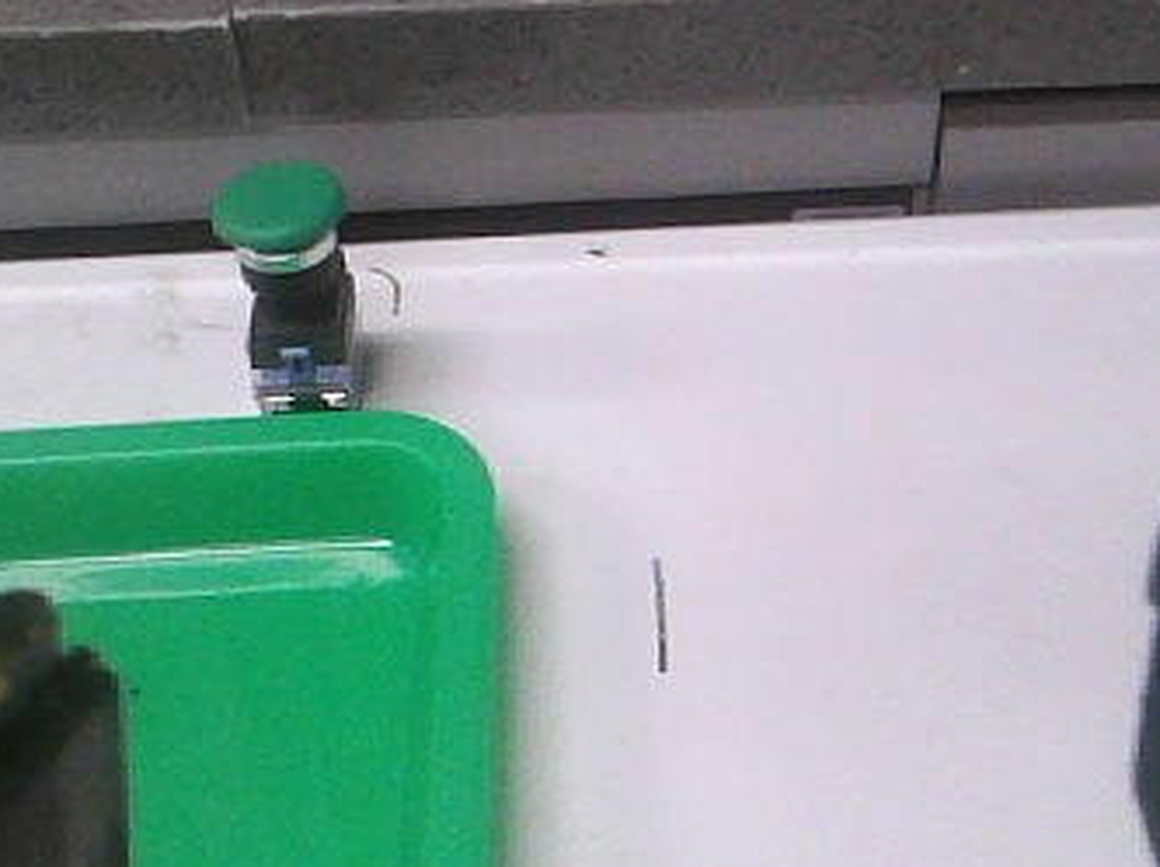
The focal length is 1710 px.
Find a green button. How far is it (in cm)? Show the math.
Pixel: (287, 203)
Endpoints: (214, 207), (343, 207)
Apparent size = 343 − 214 = 129 px
Actual size ≈ 3.6 cm
Depth = focal length × actual size ÷ apparent size = 1710 × 3.6 ÷ 129 = 47.7 cm
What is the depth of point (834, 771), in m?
0.420
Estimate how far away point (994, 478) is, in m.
0.494
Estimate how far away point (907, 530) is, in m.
0.480
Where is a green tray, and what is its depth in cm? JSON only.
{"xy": [287, 576], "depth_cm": 47.4}
